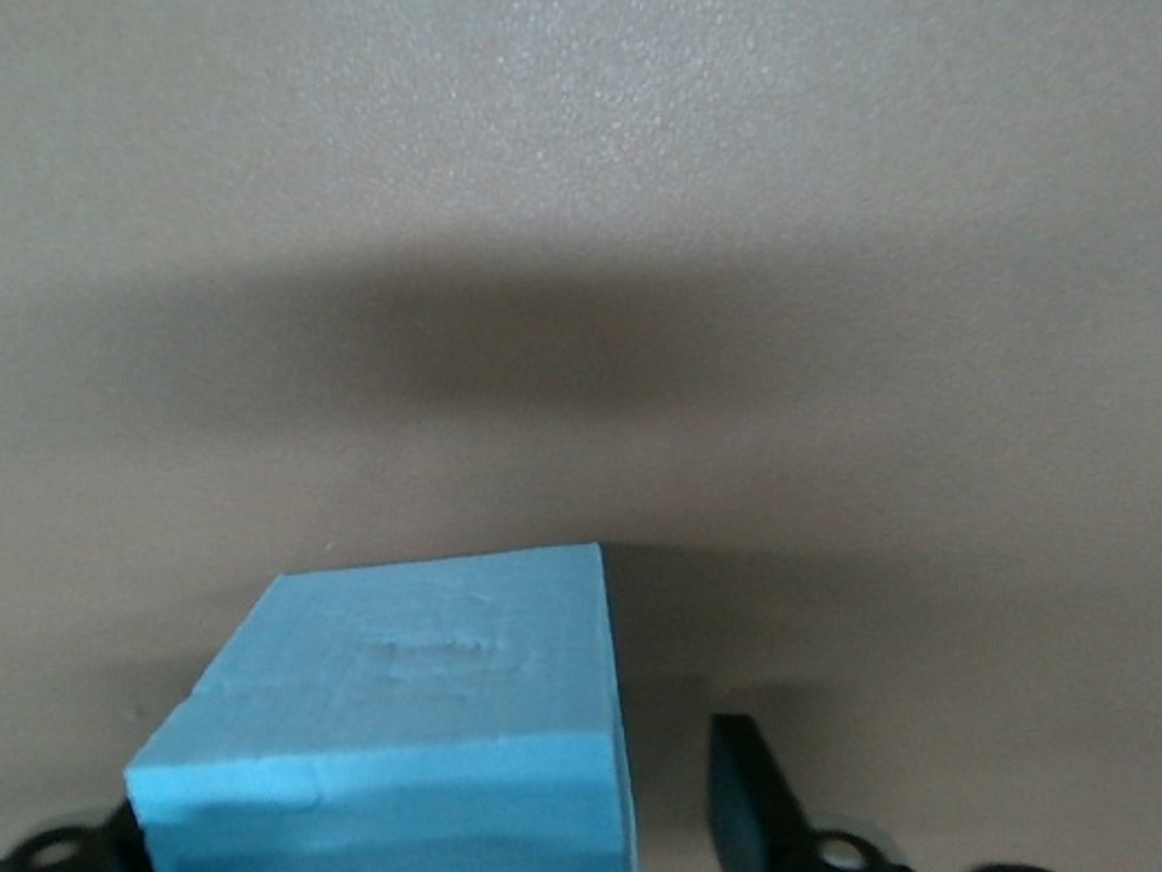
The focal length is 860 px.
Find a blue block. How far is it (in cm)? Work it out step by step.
Pixel: (397, 755)
Edges: (130, 790), (623, 737)
Size in pixels = √((623 − 130)² + (790 − 737)²) = 496 px
True size ≈ 6.1 cm
Depth = focal length × true size ÷ size in pixels = 860 × 6.1 ÷ 496 = 10.6 cm
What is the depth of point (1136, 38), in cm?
12.9
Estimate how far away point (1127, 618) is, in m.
0.155
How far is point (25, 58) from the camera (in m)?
0.137
